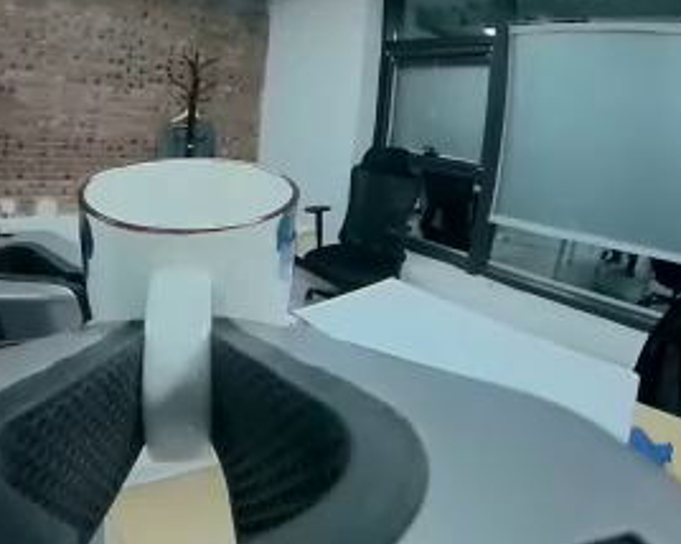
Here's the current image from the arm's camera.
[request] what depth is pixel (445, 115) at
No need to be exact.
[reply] 278 cm
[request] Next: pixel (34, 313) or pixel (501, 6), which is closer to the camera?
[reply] pixel (34, 313)
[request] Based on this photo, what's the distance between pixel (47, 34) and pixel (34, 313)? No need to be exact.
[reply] 286 cm
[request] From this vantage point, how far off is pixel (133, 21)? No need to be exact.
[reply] 215 cm
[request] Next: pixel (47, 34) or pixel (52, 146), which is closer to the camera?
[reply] pixel (47, 34)
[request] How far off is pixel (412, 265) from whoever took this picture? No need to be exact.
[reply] 284 cm
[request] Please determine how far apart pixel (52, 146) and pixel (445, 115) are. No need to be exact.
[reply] 289 cm
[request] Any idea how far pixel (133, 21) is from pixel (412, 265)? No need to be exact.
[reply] 272 cm
